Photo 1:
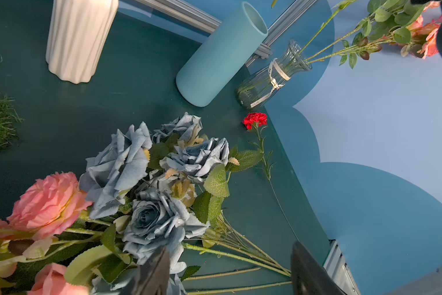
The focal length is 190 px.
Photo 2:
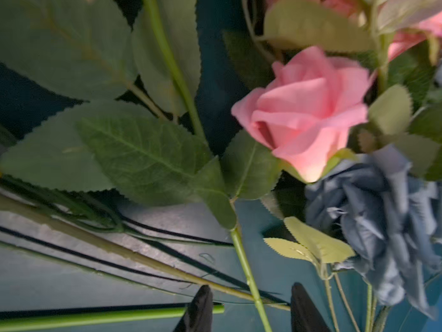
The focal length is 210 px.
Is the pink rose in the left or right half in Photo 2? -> right
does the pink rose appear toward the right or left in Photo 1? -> left
